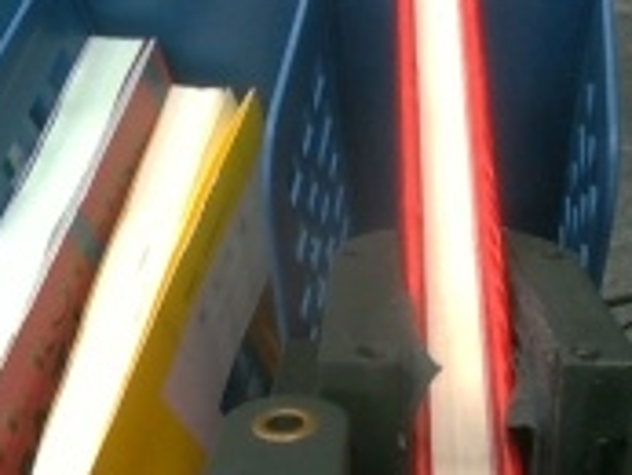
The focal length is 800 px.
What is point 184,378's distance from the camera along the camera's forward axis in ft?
0.82

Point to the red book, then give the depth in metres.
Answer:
(454,169), 0.118 metres

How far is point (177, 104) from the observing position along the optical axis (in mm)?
273

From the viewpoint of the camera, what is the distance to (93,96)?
253mm

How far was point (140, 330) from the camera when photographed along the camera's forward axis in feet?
0.74

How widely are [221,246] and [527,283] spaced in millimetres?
181

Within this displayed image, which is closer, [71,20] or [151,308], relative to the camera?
[151,308]

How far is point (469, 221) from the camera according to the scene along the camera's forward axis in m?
0.11

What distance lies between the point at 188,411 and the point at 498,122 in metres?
0.14

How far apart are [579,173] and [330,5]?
0.09 m

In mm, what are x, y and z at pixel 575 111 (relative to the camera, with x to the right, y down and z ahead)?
(88, -42, 262)

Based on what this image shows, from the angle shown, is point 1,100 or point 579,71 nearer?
point 1,100

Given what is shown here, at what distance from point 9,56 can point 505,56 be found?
150 mm

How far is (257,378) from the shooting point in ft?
1.02

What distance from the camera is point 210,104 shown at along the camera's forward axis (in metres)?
0.27

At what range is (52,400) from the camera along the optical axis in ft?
0.73

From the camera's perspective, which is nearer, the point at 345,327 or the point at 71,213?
the point at 345,327

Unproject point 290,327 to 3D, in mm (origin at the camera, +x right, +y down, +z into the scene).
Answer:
(-7, 25, 227)
